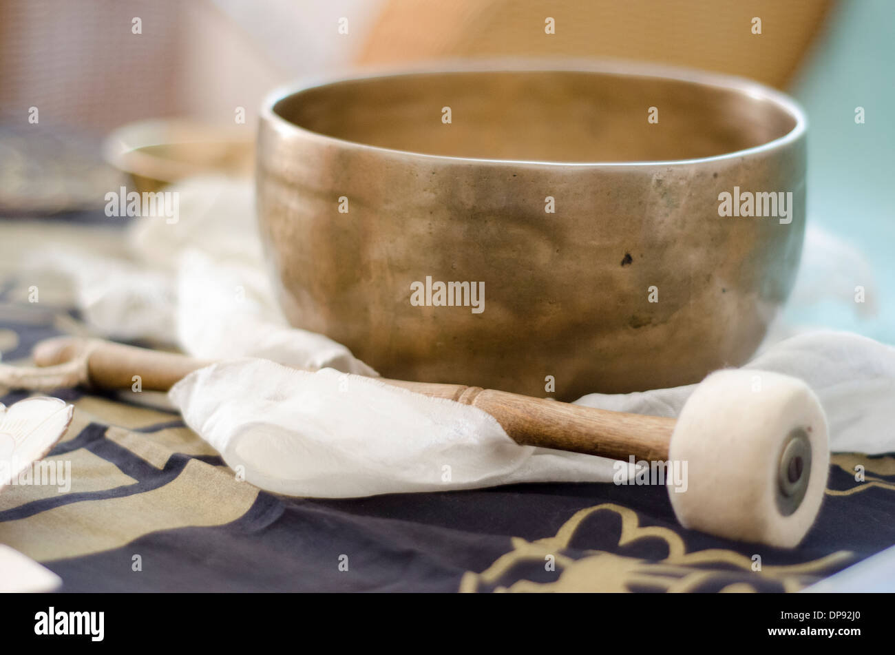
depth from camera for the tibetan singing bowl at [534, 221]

Roughly 19.0 inches.

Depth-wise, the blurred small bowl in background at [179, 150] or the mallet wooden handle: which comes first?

Going with the mallet wooden handle.

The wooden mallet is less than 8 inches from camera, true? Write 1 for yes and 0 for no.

0

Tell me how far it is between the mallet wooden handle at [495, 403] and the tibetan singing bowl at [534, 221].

Somewhere around 2.6 inches.

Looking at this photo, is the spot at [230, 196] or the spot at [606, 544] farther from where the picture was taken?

The spot at [230, 196] is the more distant one.

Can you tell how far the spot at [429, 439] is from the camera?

It's 19.0 inches away.

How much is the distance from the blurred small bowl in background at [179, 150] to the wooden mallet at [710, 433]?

Looks like 20.5 inches.

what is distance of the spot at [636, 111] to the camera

Looks like 25.2 inches.

